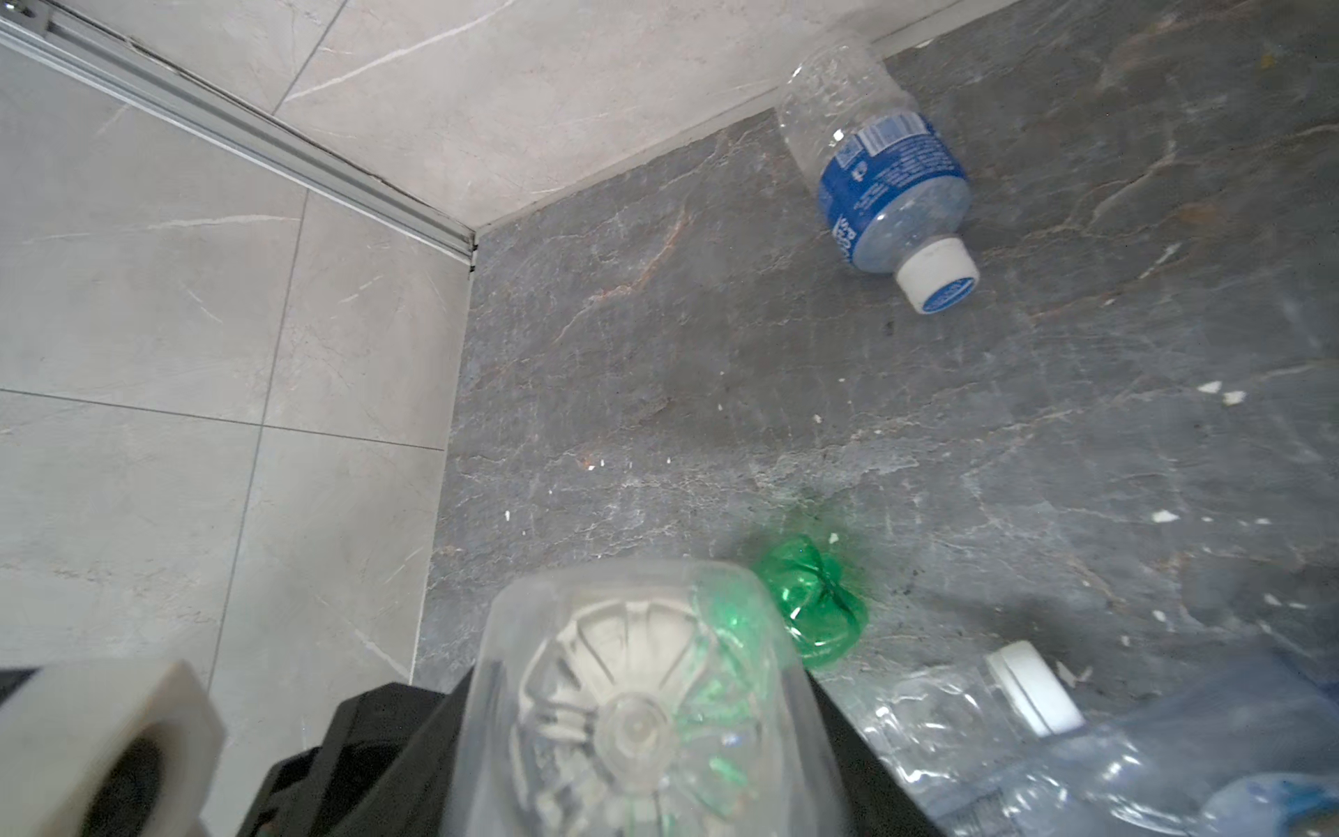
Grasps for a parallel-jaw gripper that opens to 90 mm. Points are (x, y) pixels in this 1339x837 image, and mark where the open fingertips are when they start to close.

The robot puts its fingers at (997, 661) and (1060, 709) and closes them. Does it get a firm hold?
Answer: No

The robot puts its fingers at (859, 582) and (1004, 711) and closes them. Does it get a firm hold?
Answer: No

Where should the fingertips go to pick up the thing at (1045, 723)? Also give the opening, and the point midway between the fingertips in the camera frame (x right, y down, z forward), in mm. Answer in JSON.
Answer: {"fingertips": [[985, 695], [1082, 659]], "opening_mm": 42, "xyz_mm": [177, 109, 212]}

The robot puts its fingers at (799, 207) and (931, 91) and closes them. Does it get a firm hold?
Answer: Yes

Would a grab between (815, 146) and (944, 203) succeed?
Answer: No

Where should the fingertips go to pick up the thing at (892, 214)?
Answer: [[810, 232], [958, 123]]

